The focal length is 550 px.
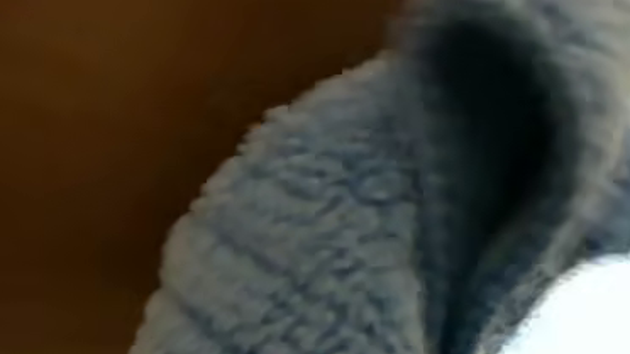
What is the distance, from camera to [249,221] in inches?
2.90

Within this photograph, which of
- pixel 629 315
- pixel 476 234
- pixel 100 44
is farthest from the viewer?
pixel 629 315

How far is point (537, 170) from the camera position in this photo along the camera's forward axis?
9.0 centimetres

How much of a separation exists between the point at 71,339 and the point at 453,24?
0.070 meters

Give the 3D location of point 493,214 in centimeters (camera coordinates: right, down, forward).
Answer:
(3.0, 0.6, 8.9)

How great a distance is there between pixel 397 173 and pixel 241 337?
32 mm

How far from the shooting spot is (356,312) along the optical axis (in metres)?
0.071

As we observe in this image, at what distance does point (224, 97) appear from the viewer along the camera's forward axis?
7.4 centimetres

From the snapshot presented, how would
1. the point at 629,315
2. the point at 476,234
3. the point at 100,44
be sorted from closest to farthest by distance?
the point at 100,44
the point at 476,234
the point at 629,315

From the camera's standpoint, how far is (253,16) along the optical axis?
7.2cm

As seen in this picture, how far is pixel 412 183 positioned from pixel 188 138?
0.032 m

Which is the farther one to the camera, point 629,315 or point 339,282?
point 629,315

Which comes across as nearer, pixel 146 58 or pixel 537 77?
pixel 146 58

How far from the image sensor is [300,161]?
76 mm

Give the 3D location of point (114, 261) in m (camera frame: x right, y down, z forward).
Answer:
(-0.025, 0.011, 0.072)

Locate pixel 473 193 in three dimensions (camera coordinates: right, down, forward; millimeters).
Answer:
(26, 3, 87)

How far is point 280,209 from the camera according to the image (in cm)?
7.4

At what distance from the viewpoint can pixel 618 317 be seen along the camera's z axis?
6.01 inches

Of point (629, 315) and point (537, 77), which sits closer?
point (537, 77)

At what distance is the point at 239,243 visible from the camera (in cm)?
7.3

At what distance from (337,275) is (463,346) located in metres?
0.028

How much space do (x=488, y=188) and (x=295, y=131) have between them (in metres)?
0.034
